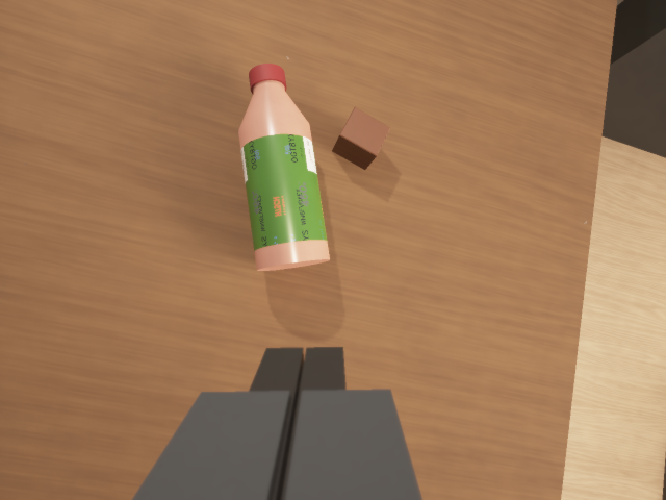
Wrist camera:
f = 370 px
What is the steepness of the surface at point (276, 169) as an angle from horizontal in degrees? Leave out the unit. 11
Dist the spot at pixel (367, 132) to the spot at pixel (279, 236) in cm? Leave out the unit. 12.0
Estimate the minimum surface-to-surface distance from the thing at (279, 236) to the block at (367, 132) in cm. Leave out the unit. 2.3
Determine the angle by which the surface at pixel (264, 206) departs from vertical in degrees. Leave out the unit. 53
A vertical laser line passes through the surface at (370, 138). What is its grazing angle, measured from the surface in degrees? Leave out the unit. 90
